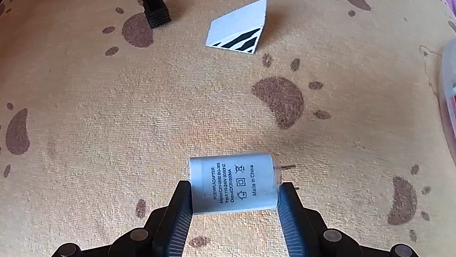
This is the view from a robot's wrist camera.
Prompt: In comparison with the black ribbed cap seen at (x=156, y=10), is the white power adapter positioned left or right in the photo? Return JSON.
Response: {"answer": "right"}

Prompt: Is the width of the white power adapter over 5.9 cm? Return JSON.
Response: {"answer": false}

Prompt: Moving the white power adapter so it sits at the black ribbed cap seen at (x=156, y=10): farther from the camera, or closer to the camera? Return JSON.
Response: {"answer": "farther"}

